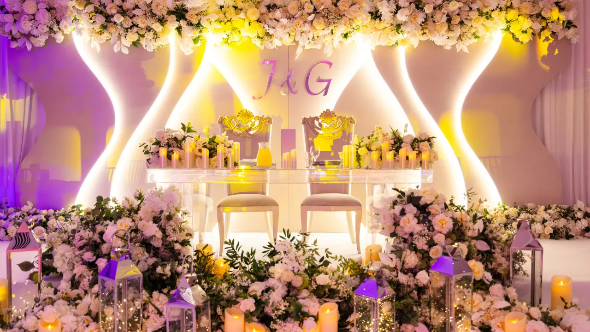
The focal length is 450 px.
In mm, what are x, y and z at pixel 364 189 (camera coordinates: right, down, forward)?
(734, 250, 4734)

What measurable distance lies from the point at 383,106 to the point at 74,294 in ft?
11.7

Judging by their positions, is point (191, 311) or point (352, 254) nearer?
point (191, 311)

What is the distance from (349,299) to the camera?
1.92 meters

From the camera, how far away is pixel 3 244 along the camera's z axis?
390cm

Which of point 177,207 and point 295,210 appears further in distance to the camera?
point 295,210

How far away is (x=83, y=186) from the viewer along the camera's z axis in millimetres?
4574

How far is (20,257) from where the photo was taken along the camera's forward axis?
2.26 m

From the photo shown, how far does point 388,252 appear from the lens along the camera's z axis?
86.8 inches

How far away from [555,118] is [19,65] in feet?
17.3

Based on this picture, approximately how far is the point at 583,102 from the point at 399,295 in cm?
355

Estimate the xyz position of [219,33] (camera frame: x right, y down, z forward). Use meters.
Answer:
(-0.75, -1.31, 4.47)

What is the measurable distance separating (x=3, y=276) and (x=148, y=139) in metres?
1.20

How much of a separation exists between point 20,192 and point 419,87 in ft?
13.5

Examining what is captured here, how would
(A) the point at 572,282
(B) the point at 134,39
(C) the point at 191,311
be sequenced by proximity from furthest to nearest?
(B) the point at 134,39
(A) the point at 572,282
(C) the point at 191,311

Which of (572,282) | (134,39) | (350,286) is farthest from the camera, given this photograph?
(134,39)

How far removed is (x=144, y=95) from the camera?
15.1 feet

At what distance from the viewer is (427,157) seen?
296 centimetres

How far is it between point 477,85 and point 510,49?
46 cm

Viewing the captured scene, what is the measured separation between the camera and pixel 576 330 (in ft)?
5.47

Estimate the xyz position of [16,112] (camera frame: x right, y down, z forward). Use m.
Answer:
(-2.75, -0.53, 4.44)

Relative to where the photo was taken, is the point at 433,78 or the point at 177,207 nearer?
the point at 177,207

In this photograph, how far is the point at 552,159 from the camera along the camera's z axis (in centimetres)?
440
